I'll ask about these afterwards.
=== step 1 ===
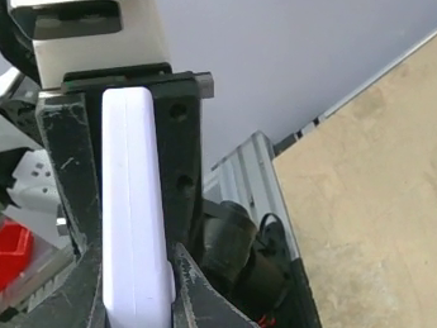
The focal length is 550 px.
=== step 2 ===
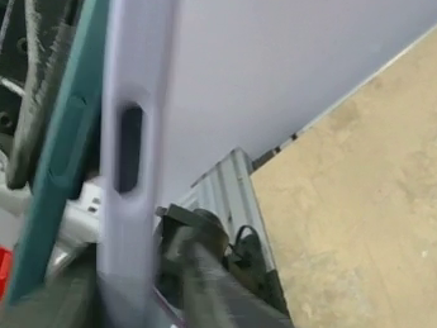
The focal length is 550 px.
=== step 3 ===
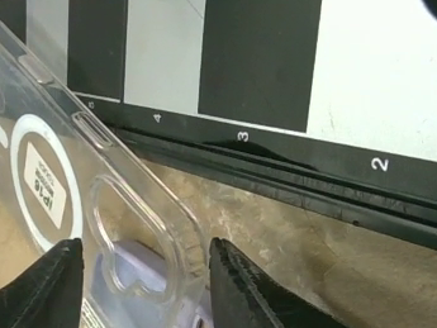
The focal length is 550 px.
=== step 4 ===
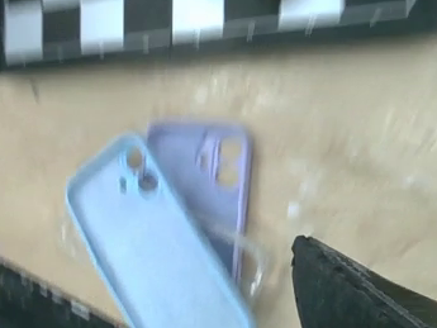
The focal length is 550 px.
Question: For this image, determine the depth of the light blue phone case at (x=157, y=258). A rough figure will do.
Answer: 36 centimeters.

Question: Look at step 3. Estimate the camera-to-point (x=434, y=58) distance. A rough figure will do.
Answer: It's 10 centimeters away.

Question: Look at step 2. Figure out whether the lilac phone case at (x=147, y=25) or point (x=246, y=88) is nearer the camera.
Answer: The nearer one is the lilac phone case at (x=147, y=25).

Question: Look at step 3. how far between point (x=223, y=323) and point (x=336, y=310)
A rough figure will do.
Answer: 4 centimeters

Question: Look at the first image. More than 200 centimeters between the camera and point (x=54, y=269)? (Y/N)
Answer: N

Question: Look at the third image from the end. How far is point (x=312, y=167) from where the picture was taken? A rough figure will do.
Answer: Close to 70 centimeters.

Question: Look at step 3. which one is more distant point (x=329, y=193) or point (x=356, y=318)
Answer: Point (x=356, y=318) is further away.

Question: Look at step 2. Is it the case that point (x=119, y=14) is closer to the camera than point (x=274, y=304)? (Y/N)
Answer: Y

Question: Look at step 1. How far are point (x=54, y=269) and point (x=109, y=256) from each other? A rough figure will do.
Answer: roughly 109 centimeters

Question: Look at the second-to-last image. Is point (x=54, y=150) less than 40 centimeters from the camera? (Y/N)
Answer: Y

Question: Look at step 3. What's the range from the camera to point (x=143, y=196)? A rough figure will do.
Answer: Point (x=143, y=196) sits about 16 centimeters away.

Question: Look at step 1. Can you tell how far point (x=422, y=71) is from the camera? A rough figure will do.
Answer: Roughly 69 centimeters.

